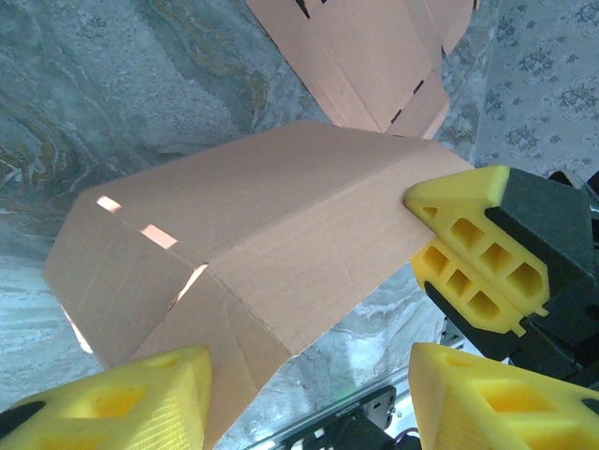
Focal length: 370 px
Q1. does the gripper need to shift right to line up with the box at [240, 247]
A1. No

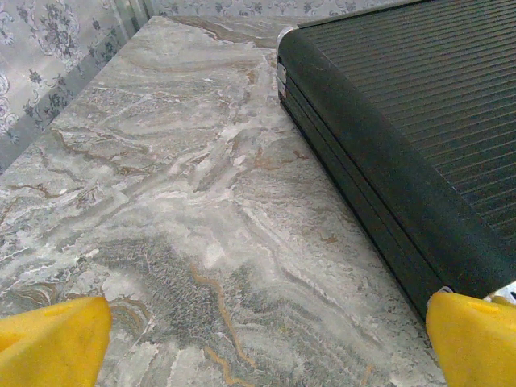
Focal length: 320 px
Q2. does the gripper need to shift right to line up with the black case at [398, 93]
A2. Yes

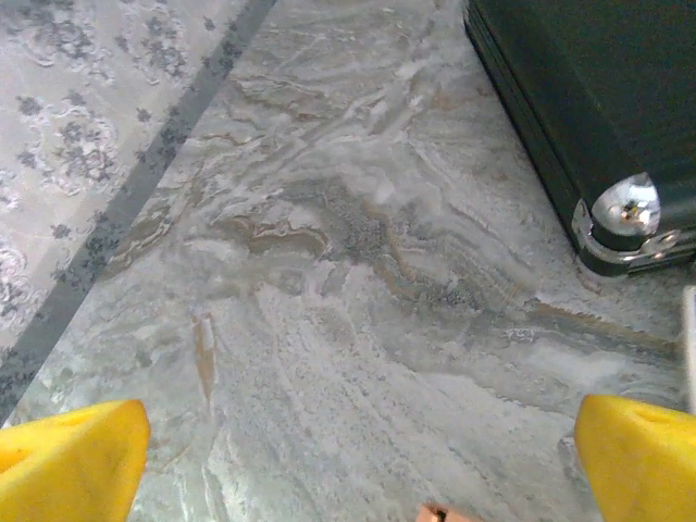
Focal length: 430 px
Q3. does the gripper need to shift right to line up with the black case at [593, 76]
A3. Yes

